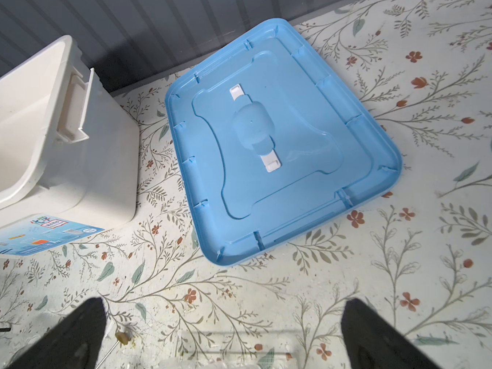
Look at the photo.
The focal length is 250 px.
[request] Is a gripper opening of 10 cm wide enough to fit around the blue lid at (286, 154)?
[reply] No.
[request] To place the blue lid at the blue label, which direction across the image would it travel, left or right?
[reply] Left.
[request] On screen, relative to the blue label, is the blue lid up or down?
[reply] Up.
